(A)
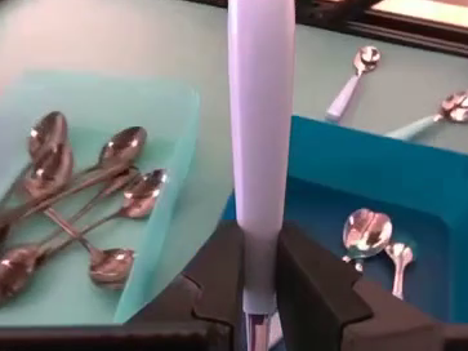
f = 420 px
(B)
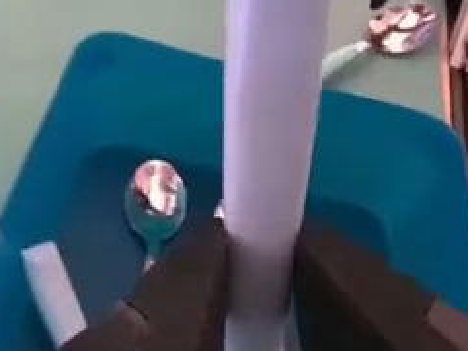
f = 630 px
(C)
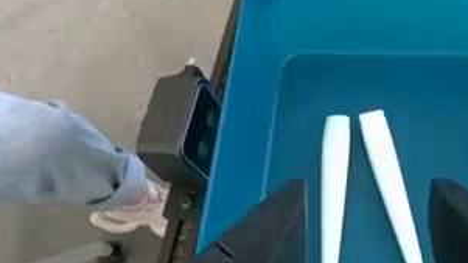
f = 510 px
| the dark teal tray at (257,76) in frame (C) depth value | 11.2 inches |
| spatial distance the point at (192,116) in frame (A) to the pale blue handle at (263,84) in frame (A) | 11.4 inches |
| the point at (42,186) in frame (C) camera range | 30.9 inches |
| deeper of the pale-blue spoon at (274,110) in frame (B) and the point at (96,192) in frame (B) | the point at (96,192) in frame (B) |
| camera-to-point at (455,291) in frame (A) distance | 12.6 inches |
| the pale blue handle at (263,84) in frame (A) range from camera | 3.2 inches |
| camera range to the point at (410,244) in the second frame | 12.5 inches |
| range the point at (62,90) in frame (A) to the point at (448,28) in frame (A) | 20.7 inches |
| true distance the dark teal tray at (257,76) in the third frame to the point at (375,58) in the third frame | 3.2 inches |
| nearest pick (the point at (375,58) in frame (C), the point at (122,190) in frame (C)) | the point at (375,58) in frame (C) |
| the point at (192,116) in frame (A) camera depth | 14.5 inches |
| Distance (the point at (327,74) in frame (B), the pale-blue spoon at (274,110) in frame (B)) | 12.9 inches |
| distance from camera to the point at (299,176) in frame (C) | 11.3 inches |
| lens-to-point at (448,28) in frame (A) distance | 23.4 inches |
